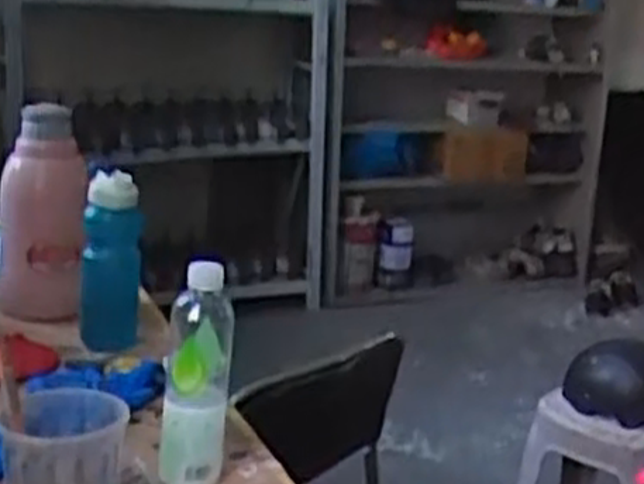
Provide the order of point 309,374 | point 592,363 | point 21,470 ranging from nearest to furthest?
point 21,470 < point 309,374 < point 592,363

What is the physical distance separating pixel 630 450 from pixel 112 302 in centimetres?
108.6

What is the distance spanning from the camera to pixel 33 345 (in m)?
1.364

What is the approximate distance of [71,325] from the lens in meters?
1.442

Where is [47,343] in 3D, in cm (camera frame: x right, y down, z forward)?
(-36.5, 13.5, 139.8)

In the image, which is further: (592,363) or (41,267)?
(592,363)

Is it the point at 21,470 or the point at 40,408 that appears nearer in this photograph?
the point at 21,470

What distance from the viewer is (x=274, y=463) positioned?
1.039m

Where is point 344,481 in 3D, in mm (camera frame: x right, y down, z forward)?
(39, 412, 1791)

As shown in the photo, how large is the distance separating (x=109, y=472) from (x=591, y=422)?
133.3cm

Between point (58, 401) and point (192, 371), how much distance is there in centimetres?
12.5

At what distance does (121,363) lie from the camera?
1.280m

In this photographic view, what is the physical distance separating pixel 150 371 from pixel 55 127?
43.2cm

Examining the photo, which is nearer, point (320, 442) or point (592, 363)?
point (320, 442)

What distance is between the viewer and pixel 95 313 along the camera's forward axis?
137.5cm

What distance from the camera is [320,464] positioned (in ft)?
5.516

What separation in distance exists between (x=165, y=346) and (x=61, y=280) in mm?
176

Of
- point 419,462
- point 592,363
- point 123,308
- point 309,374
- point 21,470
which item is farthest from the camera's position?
point 419,462

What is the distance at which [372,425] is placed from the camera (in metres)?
1.709

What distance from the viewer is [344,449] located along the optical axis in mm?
1703

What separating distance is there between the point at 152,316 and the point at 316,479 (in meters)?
0.498

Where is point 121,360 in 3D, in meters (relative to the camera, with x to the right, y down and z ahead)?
(-0.246, 0.146, 1.291)

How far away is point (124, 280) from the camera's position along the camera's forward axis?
53.59 inches
